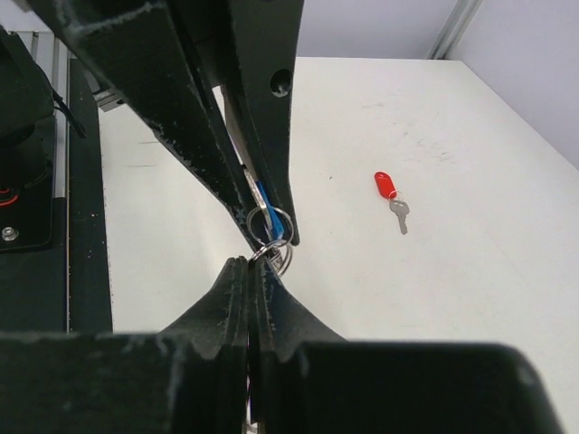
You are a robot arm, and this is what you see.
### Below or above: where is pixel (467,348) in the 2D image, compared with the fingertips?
Below

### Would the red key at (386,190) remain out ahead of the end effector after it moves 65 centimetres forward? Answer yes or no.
No

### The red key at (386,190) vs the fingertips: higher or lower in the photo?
Higher

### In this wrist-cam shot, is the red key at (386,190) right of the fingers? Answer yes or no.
Yes

